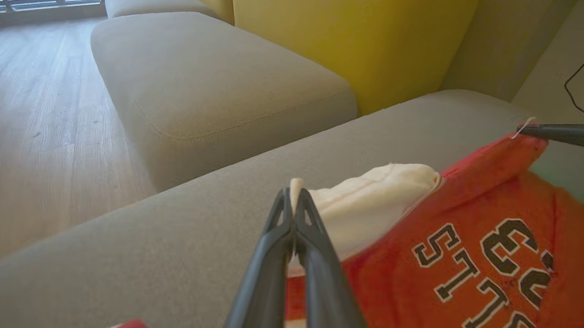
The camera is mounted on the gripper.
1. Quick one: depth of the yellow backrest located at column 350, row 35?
About 68.9 centimetres from the camera.
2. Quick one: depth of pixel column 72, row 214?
About 68.5 centimetres from the camera.
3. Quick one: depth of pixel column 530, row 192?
About 28.8 centimetres from the camera.
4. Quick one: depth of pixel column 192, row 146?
About 44.6 centimetres from the camera.
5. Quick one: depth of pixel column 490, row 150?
About 26.7 centimetres from the camera.
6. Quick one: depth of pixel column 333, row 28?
About 73.4 centimetres from the camera.
